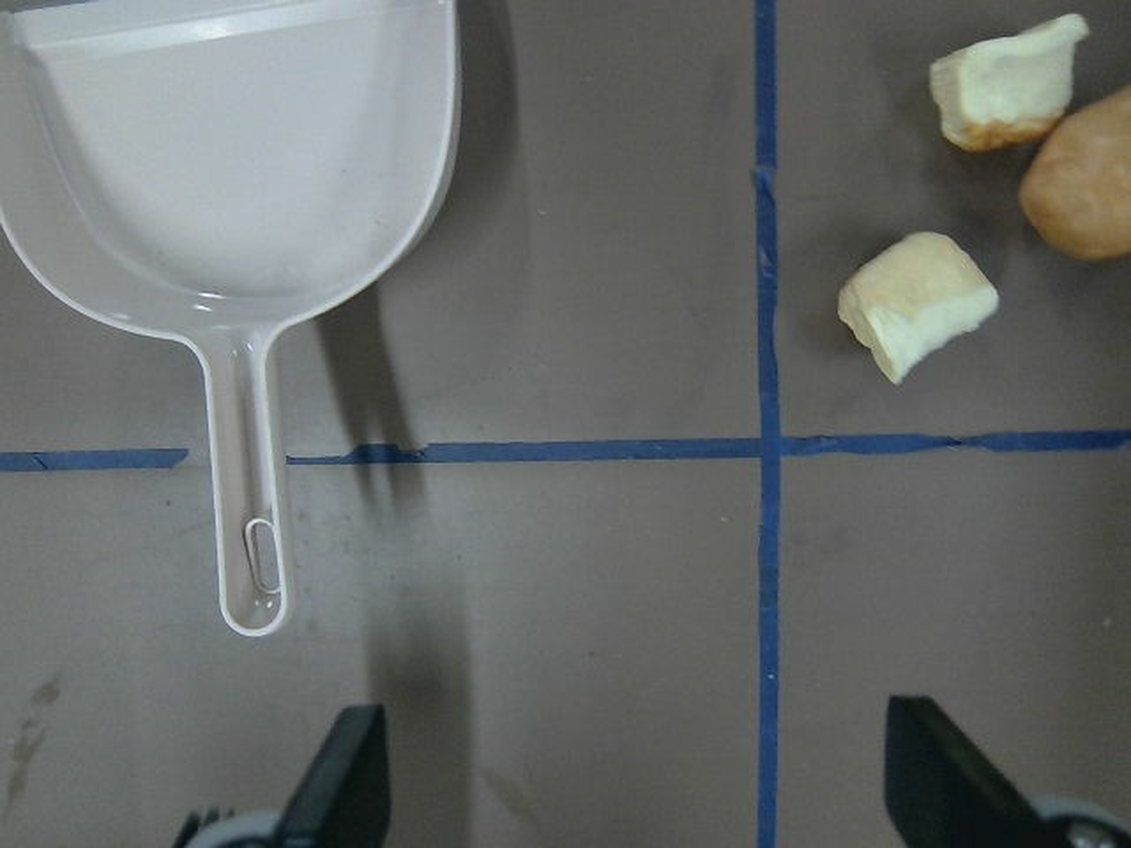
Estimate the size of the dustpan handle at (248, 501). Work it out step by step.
Physical size ≈ 12.9 cm
Edge pixels: (232, 336), (261, 635)
Size in the image = √((261 − 232)² + (635 − 336)²) = 300 px
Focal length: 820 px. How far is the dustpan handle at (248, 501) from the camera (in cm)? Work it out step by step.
Distance = focal length × physical size / size in the image = 820 × 12.9 / 300 = 35.3 cm
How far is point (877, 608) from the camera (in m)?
0.426
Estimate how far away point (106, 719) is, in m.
0.455
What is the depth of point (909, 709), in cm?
13.7
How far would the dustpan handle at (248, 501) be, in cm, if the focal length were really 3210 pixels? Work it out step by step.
Distance = focal length × physical size / size in the image = 3210 × 12.9 / 300 = 138.0 cm
